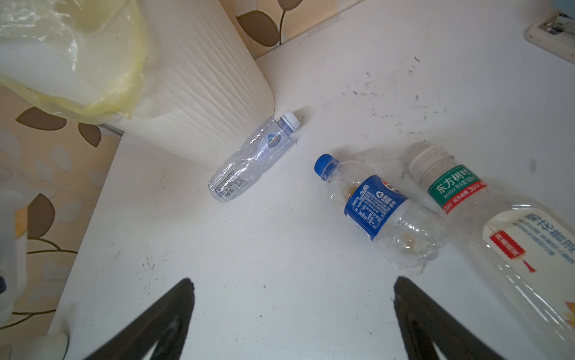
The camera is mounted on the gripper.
Operator: Swinging the camera right or left: which one points it more away from the white cap at [434, 154]?
Robot: Left.
Operator: With a horizontal ruler's zero at the left edge of the photo, which has the larger reading, the Pocari Sweat bottle at [270, 141] or the white cap at [434, 154]?
Robot: The white cap.
Operator: If the white cap at [434, 154] were perfectly sharp in this shot, would any blur on the Pocari Sweat bottle at [270, 141] come from it being behind the focus or in front of the focus?
Robot: Behind the focus.
Operator: With depth measured from the camera, does `depth(the Pocari Sweat bottle at [270, 141]) < depth(the blue-capped bottle at [404, 228])` hold?
Robot: No.
Operator: If the two vertical halves of the frame changed places, would the blue-capped bottle at [404, 228] be found to the right of the centre line?
Robot: No.
Operator: If the Pocari Sweat bottle at [270, 141] were pushed straight away from the blue-capped bottle at [404, 228], which way would it move from the camera's view, left or right?
Robot: Left.
